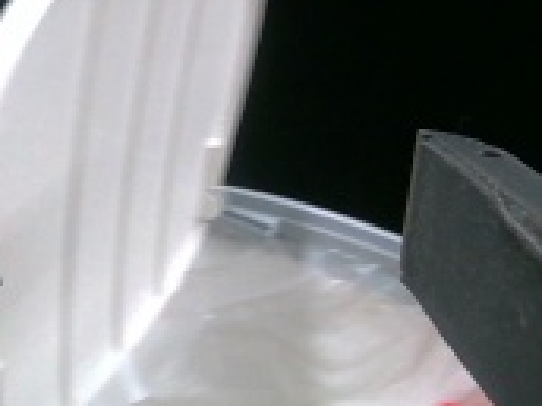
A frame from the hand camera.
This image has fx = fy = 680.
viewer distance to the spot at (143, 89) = 7.4 inches.
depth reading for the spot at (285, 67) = 50.0 inches.
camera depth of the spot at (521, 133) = 46.6 inches.
